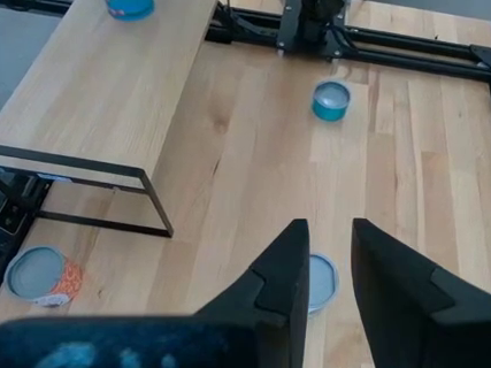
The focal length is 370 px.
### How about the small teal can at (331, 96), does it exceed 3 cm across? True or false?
True.

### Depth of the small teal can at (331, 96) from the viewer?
64.5 cm.

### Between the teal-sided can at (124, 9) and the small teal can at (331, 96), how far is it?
34.4 cm.

